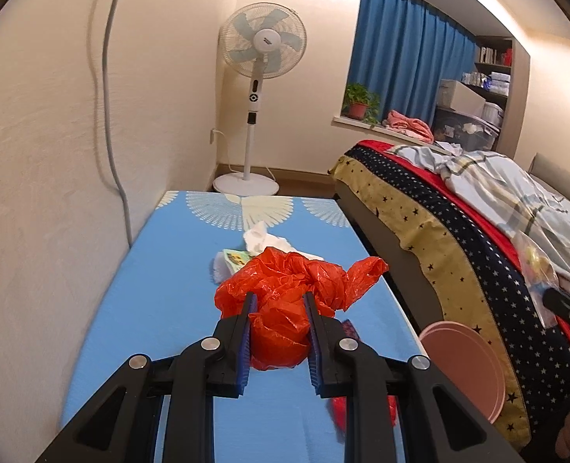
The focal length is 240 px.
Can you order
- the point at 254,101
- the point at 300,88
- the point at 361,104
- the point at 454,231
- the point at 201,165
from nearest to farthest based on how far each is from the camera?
the point at 454,231 → the point at 201,165 → the point at 254,101 → the point at 300,88 → the point at 361,104

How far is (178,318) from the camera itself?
0.935ft

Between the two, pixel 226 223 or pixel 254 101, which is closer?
pixel 226 223

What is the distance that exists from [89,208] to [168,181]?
0.37 meters

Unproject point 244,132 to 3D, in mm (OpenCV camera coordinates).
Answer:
(-260, -639, 1449)

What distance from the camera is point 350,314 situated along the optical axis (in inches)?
13.39

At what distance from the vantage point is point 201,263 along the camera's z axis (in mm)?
383

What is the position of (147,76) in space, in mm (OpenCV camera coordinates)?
(-251, -289, 323)

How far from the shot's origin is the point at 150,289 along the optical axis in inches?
12.27

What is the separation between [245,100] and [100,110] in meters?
1.30

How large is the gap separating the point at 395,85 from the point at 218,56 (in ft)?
5.75

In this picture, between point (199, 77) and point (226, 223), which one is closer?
point (226, 223)

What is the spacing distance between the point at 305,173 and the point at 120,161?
1443mm

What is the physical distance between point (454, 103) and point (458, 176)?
1922mm

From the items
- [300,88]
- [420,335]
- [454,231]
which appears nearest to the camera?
[420,335]

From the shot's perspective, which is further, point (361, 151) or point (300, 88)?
point (300, 88)

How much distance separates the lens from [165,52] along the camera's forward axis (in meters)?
0.36

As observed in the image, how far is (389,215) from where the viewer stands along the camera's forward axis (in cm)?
78.6

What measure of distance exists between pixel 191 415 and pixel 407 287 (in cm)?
74.1

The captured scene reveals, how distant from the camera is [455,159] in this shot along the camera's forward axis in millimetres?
630

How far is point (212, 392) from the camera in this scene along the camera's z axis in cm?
6.1

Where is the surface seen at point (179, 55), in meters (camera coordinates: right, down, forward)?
(-0.263, -0.448, 0.445)

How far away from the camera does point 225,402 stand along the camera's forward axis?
0.20 meters
